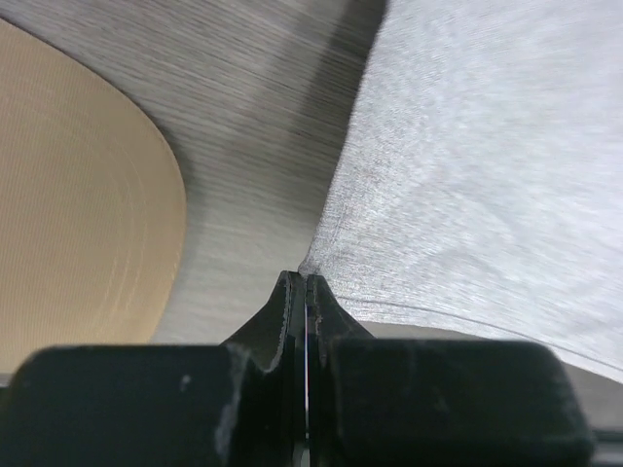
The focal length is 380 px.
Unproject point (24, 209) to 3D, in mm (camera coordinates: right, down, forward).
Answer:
(-114, -10, 150)

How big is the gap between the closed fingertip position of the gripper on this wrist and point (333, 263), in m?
0.06

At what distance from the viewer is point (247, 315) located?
0.757 feet

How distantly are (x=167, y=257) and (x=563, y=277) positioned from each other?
27.2cm

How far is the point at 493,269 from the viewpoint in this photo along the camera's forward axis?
0.828 feet

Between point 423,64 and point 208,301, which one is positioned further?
point 208,301

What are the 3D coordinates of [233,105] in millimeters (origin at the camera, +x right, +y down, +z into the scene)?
(-38, -62, 181)

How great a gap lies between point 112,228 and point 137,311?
1.67 inches

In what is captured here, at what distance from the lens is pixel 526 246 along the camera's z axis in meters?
0.25

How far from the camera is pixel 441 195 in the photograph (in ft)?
0.71

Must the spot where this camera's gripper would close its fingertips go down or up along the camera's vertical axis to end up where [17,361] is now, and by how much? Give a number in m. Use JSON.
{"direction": "down", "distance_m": 0.041}

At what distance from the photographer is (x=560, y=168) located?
0.24 meters

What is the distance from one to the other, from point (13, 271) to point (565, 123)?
0.29 m

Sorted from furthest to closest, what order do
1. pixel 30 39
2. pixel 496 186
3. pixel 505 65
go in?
pixel 496 186
pixel 505 65
pixel 30 39

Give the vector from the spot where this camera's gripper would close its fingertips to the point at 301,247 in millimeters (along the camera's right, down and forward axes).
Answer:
(-3, -11, 73)

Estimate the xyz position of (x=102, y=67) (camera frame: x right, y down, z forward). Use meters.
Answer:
(-0.089, -0.072, 0.161)

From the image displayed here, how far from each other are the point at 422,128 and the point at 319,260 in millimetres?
88

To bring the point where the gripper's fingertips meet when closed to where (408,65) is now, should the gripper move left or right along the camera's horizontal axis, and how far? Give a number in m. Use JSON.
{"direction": "right", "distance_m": 0.050}

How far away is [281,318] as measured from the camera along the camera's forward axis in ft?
0.32

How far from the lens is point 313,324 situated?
94 millimetres

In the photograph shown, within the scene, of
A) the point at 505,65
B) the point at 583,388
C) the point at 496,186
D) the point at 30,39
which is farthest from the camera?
the point at 583,388

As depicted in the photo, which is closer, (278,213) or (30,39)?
(30,39)

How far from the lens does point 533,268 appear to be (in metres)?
0.27

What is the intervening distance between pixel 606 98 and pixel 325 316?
9.45 inches

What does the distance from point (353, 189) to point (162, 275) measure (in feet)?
0.34

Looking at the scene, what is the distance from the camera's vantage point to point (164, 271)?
0.18 meters
